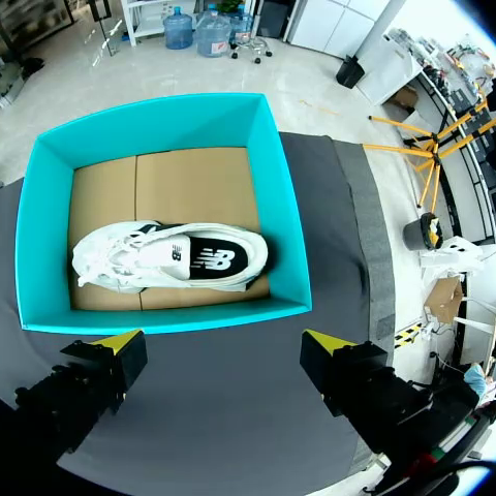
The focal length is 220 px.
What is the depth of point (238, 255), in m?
0.305
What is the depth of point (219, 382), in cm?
32.9
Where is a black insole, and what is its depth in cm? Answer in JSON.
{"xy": [216, 258], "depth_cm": 30.2}
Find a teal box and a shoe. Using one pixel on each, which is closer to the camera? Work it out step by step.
Teal box: pixel (221, 119), depth: about 29.4 cm
Shoe: pixel (124, 257), depth: about 25.5 cm
Comparison: 25.5 < 29.4
Closer: shoe
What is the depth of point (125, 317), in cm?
26.1
